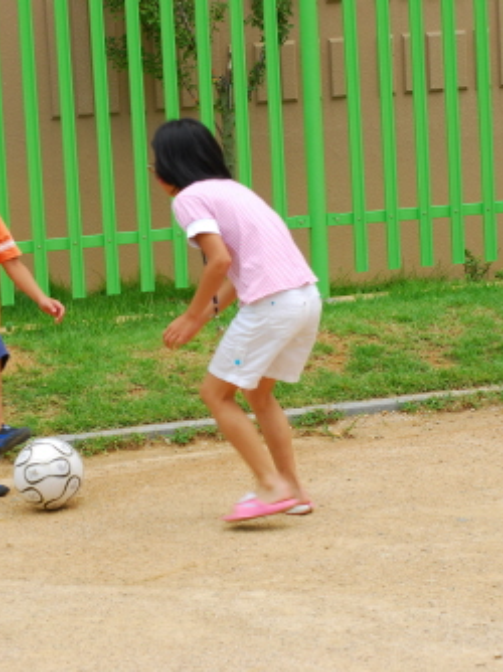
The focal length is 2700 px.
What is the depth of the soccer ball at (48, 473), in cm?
1058.6
